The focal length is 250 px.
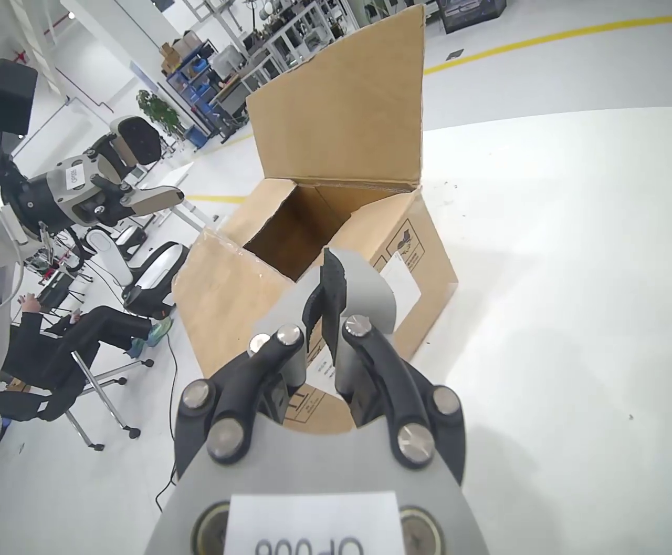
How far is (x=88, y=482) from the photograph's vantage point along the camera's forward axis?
4.845 feet

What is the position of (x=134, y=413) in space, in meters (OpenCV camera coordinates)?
(-1.342, 1.022, 1.636)

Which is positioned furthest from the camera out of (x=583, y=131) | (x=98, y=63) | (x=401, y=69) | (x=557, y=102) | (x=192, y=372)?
(x=98, y=63)

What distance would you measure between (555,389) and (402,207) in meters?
0.21

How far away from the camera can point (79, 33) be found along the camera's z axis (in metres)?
4.69

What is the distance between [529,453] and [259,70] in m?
5.58

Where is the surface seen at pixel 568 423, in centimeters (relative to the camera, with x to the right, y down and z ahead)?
(19.6, 13.0, 18.5)

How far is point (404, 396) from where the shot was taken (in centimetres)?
6.5

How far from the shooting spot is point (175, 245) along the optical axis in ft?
6.83

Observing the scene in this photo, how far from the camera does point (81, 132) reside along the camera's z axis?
216.02 inches

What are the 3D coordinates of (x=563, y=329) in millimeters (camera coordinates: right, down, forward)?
(219, 61, 221)

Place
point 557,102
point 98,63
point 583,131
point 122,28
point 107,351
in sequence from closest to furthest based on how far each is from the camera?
point 583,131 → point 557,102 → point 107,351 → point 122,28 → point 98,63

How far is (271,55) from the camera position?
4.10 metres

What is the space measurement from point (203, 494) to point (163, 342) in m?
2.35

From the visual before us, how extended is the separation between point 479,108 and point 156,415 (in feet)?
8.76

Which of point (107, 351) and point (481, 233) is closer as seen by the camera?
point (481, 233)

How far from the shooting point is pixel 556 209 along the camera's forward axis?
281 mm

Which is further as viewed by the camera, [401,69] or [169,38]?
[169,38]

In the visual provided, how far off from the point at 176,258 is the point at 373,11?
10.886 feet

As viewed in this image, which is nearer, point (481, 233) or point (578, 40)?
point (481, 233)

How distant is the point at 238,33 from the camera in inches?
176.80

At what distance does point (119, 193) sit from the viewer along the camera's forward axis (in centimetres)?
24.0

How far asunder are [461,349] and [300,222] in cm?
30.1
